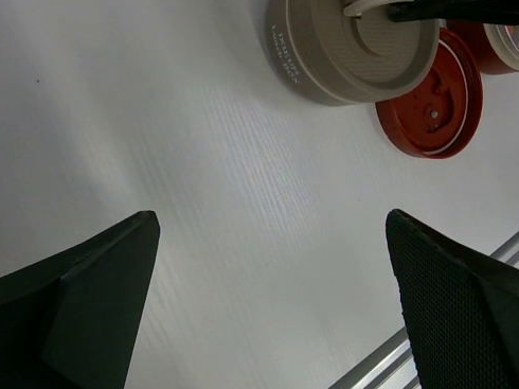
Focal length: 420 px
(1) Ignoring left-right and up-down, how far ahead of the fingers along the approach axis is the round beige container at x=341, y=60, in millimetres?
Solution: That'd be 142 millimetres.
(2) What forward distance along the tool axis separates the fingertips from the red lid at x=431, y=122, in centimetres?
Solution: 19.4 centimetres or so.
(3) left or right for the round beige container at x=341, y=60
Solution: I'm going with right.
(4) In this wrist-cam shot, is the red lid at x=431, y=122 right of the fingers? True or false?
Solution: true
